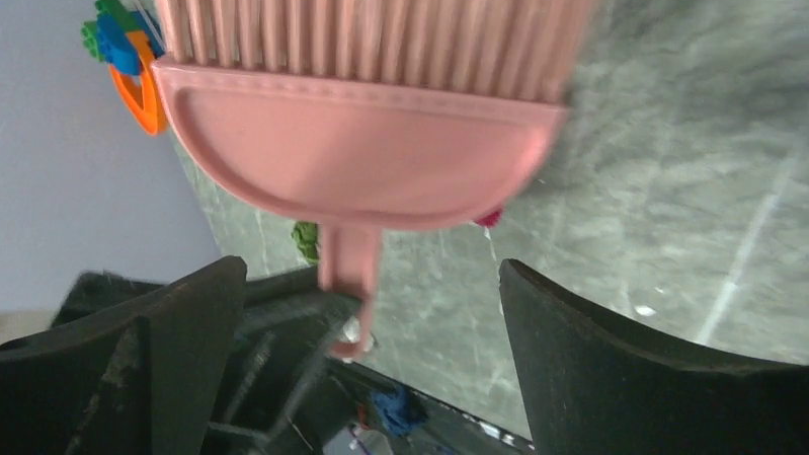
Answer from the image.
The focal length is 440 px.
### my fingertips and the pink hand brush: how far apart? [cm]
6.0 cm, roughly.

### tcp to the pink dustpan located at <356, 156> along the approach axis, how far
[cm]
Roughly 1.8 cm.

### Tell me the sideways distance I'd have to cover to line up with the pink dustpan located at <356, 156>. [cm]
0.4 cm left, roughly.

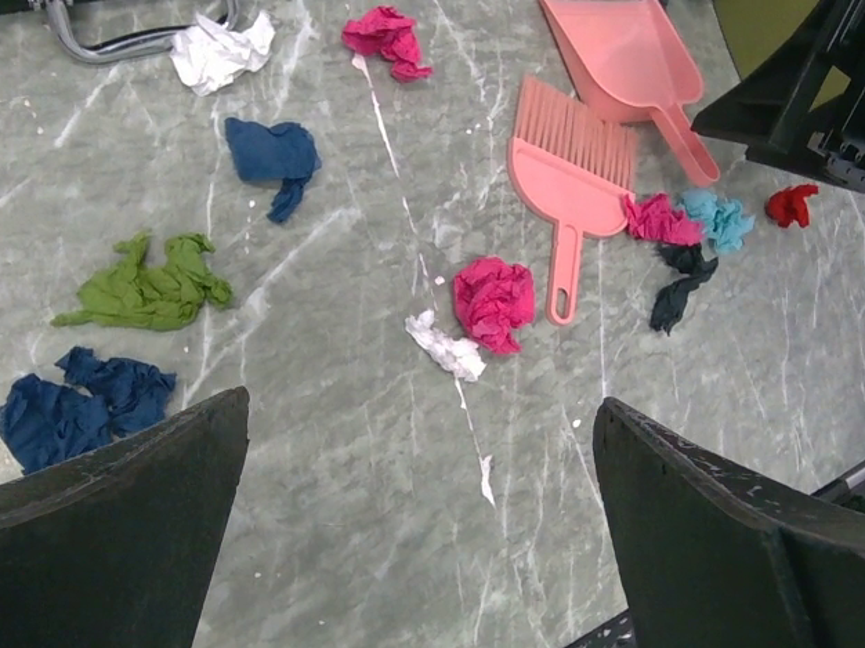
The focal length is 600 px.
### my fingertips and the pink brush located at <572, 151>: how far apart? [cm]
38.1 cm, roughly.

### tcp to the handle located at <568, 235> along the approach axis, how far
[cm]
Roughly 27.0 cm.

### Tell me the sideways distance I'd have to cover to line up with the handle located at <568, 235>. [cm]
10.0 cm right, roughly.

